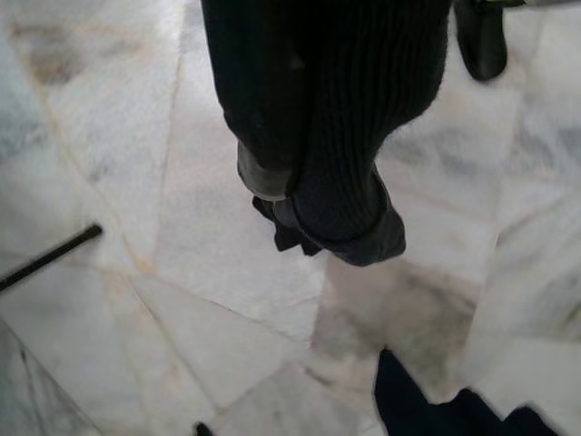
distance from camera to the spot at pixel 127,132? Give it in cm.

About 60.4cm

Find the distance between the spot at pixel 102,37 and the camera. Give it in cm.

About 57.5cm

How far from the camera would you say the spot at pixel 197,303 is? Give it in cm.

About 67.6cm

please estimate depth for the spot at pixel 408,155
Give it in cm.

About 62.7cm

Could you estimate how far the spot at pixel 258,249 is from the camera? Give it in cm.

About 65.5cm

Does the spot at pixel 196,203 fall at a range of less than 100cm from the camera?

Yes

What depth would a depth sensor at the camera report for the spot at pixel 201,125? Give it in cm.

About 60.9cm

